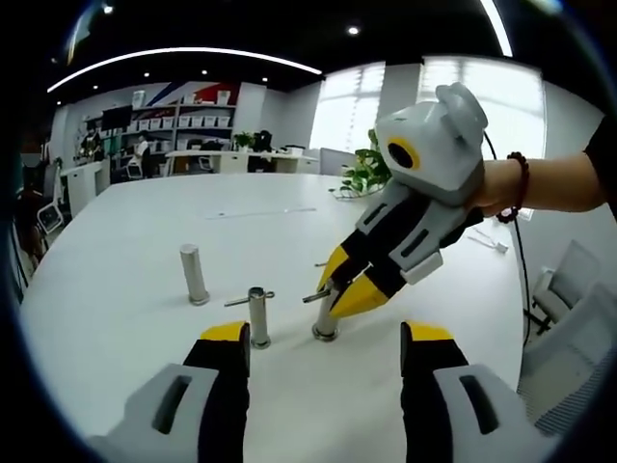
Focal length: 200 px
The surface at x=209, y=75 from the surface at x=415, y=291, distance? I need it in cm. -> 620.6 cm
Any idea how far the surface at x=426, y=186 is from the surface at x=184, y=189? I need it in cm. -> 69.7 cm
Relative to the surface at x=184, y=189, how far back does the surface at x=209, y=75 sit? I need it in cm. -> 298.7 cm
distance from camera to the surface at x=292, y=223? I need it in cm. -> 43.8 cm
